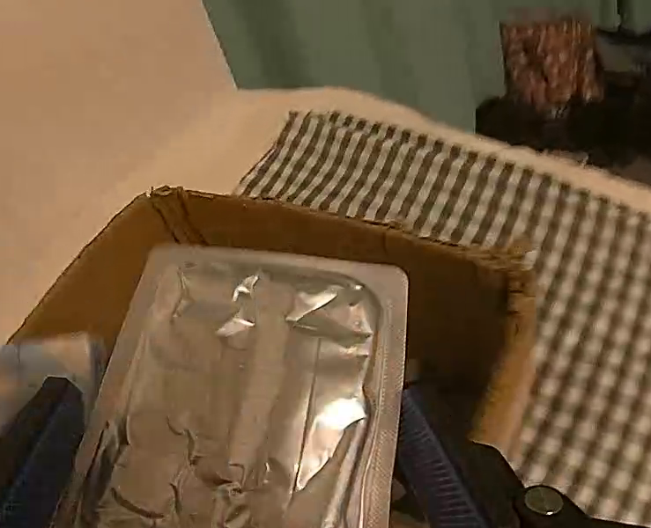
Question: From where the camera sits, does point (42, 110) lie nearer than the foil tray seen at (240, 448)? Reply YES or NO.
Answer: NO

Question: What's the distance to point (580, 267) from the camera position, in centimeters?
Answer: 39 cm

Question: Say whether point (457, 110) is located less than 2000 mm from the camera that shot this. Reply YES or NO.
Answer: YES

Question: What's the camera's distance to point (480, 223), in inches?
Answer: 17 in

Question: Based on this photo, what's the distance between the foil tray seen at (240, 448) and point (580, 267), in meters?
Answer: 0.36 m

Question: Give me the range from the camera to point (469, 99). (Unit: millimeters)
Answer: 1207 mm

